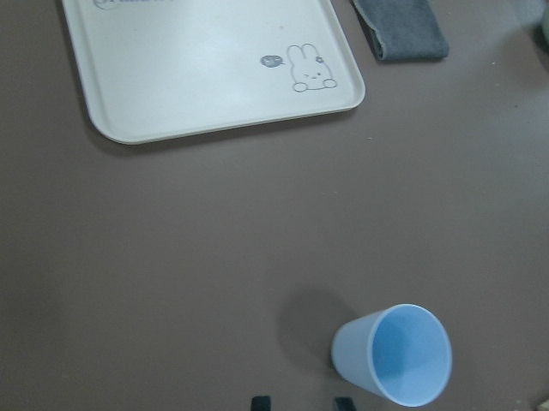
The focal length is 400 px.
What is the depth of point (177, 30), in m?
0.428
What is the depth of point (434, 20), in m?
0.573
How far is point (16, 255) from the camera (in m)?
0.315
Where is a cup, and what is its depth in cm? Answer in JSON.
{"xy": [393, 351], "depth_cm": 37.7}
